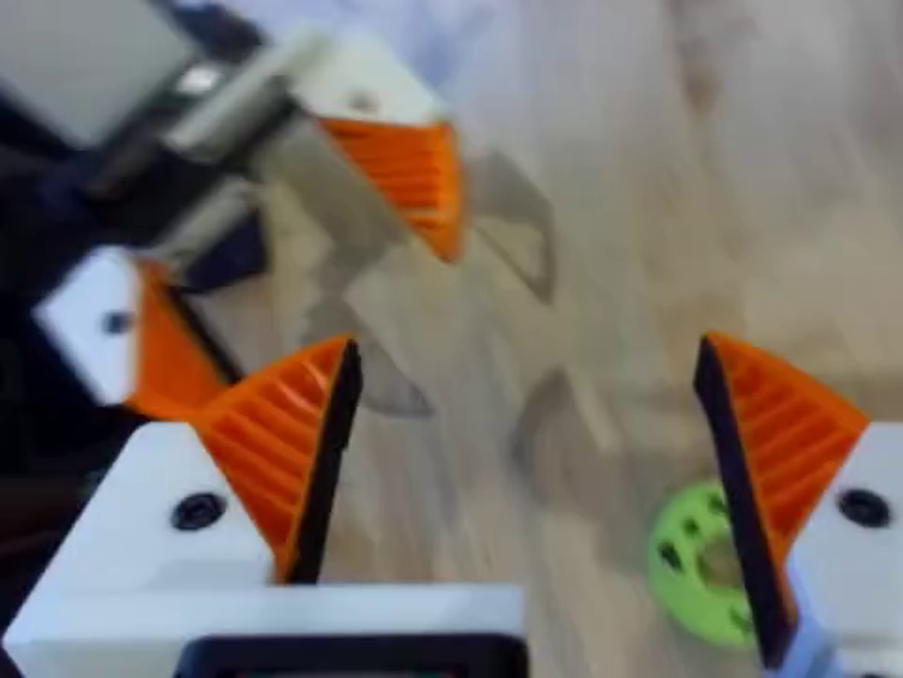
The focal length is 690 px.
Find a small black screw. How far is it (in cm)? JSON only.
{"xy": [200, 509], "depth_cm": 14.0}
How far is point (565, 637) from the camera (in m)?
0.412
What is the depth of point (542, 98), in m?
0.429
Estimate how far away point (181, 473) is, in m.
0.148
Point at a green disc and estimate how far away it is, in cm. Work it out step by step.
Position in the image: (693, 571)
Edge pixels: (676, 495), (709, 640)
Span in pixels = √((709 − 676)² + (640 − 495)²) = 149 px
Real span ≈ 7.8 cm
Distance from the camera = focal length × real span / span in pixels = 690 × 7.8 / 149 = 36.1 cm
